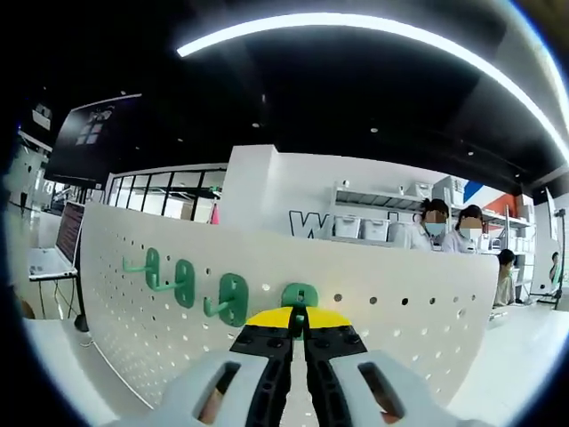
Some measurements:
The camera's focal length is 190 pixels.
The green hook at (x=300, y=298) has a depth from the camera of 0.122 m.
The white pegboard at (x=400, y=329) has a depth from the camera of 0.108 m.
The spot at (x=136, y=244) has a depth from the camera of 0.160 m.
